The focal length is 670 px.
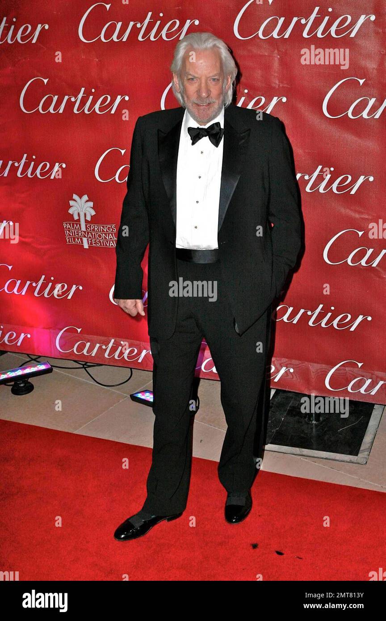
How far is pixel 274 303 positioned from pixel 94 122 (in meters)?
1.25

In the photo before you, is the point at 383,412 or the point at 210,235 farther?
the point at 383,412

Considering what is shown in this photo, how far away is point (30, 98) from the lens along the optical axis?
11.2 ft

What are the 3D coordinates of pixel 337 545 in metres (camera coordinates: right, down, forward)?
(0.53, 0.85, 2.43)

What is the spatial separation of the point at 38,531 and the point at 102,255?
148 cm

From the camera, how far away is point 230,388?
2.38 metres

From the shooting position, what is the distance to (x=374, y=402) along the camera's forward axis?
322 cm

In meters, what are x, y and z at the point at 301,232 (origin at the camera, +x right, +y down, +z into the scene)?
(0.42, -0.30, 2.57)

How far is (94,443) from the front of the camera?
3152 millimetres

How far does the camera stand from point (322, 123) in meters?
2.88

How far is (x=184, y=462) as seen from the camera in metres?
2.48

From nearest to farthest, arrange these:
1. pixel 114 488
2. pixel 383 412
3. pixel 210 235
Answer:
pixel 210 235
pixel 114 488
pixel 383 412

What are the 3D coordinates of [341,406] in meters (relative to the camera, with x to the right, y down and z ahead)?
(0.76, 0.49, 3.40)

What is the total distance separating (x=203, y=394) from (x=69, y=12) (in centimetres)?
203

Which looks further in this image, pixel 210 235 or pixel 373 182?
pixel 373 182

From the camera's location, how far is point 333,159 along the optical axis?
291 centimetres

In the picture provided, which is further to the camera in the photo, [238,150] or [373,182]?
[373,182]

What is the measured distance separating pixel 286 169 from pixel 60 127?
160 cm

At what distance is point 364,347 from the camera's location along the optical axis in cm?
314

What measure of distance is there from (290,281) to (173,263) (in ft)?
3.58

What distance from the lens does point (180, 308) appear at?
2.26 metres

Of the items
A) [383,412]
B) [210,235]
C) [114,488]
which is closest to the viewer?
[210,235]

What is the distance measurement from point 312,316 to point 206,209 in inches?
47.6
